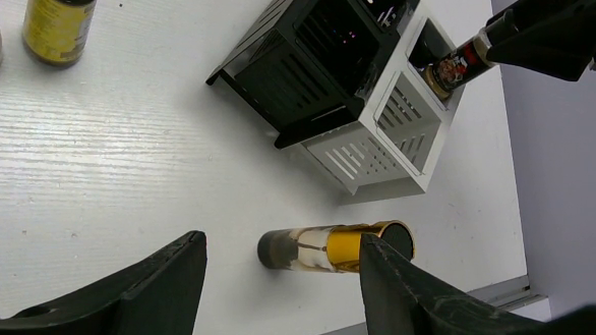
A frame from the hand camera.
Q1. Does the gold label @ <55, 28> appear on the right-hand side relative to the gripper? Yes or no?
A1. No

Q2. Question for the scene: gripper goes 10 cm ahead in its facing direction — is the gold label @ <55, 28> still beyond it? Yes or no?
A2. Yes

